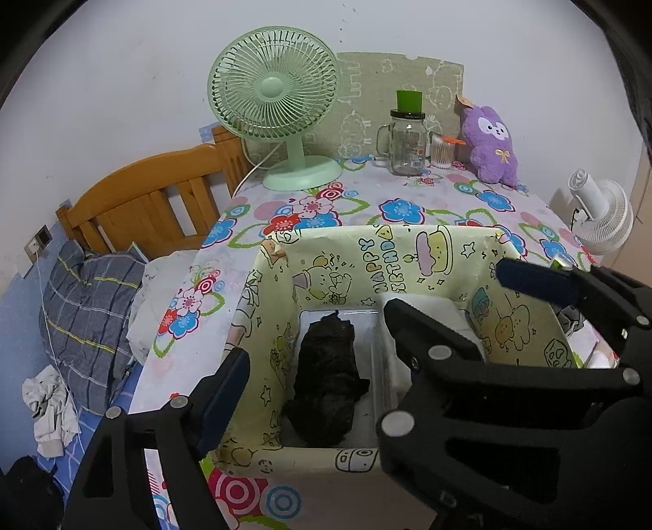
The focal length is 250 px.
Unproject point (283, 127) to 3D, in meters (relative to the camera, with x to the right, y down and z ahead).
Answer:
(-0.075, -0.262, 0.353)

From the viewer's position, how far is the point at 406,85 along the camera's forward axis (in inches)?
17.27

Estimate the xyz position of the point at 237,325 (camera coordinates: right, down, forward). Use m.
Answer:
(-0.049, 0.022, 0.129)

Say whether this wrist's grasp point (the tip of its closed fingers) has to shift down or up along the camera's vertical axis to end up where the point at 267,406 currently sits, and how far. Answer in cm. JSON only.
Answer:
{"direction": "down", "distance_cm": 3.9}

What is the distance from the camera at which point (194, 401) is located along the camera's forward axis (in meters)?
0.072

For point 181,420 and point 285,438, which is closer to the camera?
point 181,420

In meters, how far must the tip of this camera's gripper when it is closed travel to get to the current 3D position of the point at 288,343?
0.073

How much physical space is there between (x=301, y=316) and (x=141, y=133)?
74.0 centimetres

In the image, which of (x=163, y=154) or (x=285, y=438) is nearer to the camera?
(x=285, y=438)

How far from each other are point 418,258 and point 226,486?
240 millimetres

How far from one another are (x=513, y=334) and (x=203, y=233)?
0.810 metres

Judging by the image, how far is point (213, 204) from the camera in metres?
0.655

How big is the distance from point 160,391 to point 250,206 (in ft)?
1.155

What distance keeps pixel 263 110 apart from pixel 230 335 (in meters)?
0.359

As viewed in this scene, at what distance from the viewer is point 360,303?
22.4 centimetres

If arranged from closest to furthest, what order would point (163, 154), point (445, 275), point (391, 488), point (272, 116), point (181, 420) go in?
point (181, 420) → point (391, 488) → point (445, 275) → point (272, 116) → point (163, 154)

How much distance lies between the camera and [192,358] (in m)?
0.224

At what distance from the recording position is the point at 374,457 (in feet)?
0.255

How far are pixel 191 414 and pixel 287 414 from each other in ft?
0.320

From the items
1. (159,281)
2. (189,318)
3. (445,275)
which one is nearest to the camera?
(445,275)

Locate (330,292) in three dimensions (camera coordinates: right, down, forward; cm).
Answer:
(0.2, 0.6, 21.7)

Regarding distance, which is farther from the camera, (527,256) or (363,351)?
(527,256)

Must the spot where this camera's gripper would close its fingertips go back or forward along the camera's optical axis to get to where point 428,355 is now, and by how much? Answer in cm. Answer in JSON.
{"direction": "back", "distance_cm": 6.3}

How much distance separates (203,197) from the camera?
626mm

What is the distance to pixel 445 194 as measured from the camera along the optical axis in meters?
0.415

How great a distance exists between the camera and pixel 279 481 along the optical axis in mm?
143

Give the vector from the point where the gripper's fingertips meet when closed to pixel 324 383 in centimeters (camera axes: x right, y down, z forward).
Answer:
(-0.2, 3.0, 2.5)
